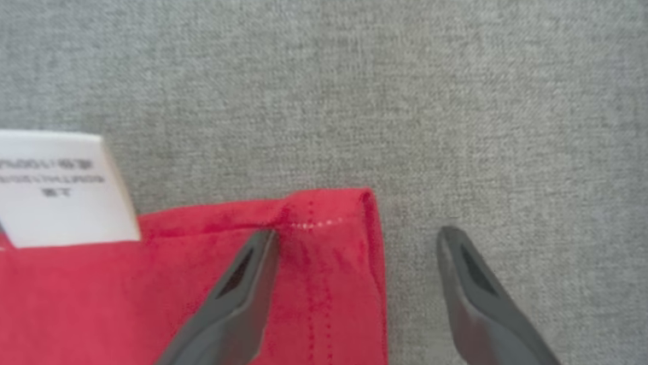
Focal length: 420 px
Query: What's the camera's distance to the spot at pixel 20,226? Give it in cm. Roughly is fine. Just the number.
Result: 9
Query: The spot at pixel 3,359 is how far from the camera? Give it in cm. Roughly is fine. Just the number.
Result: 11
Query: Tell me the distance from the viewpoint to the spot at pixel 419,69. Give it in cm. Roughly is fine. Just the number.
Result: 10
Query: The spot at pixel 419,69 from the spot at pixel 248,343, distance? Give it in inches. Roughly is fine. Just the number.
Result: 3
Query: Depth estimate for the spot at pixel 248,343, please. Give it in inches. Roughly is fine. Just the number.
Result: 3
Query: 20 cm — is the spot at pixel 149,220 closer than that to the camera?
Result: yes
